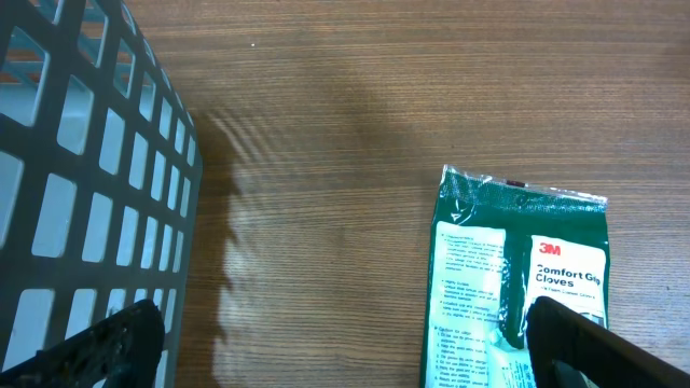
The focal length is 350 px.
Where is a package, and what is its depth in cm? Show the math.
Pixel: (519, 249)
Endpoints: (429, 276), (607, 290)
Size in pixels = √((607 - 429)² + (290 - 276)²) = 179 px
Physical size ≈ 13.0 cm
Distance = focal length × physical size / size in pixels = 350 × 13.0 / 179 = 25.4 cm
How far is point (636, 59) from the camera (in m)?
0.32
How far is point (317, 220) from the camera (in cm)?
28.2
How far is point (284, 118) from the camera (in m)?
0.31
